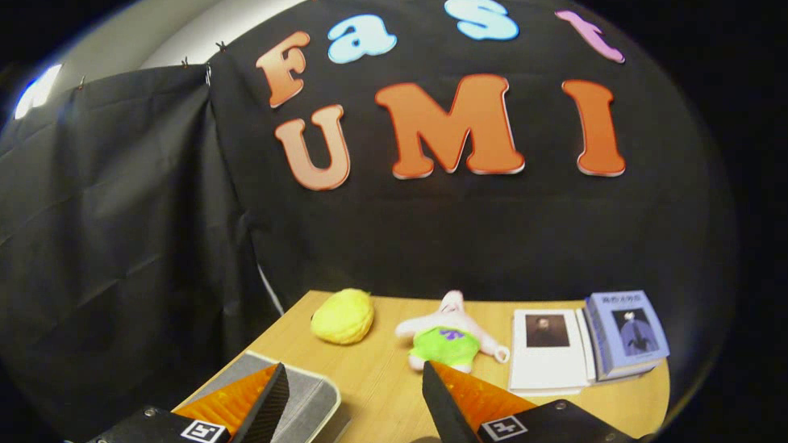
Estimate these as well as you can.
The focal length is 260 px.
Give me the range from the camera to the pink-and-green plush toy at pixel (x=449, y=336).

Looks like 47.1 centimeters.

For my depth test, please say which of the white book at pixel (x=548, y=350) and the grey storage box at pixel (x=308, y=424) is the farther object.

The white book is the farther one.

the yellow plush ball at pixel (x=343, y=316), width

roughly 15.0 centimeters

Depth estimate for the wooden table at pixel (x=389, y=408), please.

Maybe 44.5 centimeters.

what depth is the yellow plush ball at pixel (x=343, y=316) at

Approximately 65.2 centimeters.

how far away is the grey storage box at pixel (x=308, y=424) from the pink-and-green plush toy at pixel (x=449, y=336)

approx 31.7 centimeters

